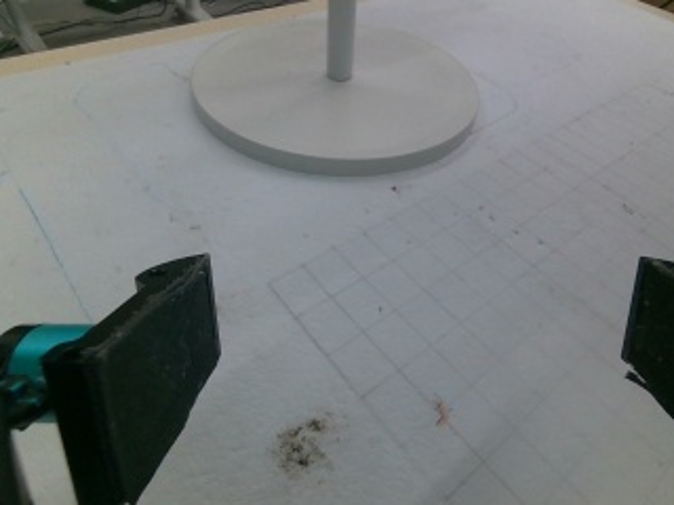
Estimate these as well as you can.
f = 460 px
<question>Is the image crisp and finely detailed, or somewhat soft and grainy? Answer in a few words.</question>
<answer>Somewhat soft and grainy.</answer>
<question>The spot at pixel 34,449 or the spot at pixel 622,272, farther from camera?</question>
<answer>the spot at pixel 622,272</answer>
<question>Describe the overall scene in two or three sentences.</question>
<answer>A whitish work surface with faint pencil and blue lines is seen between two dark gripper fingers. A round, pale grey base with an upright pole stands toward the back. The surface has a few marks, including a dark speckled smudge and a small reddish mark near the front.</answer>
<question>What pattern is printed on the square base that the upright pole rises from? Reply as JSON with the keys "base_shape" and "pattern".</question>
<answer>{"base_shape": "round, not square", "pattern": "none, it is plain pale grey"}</answer>
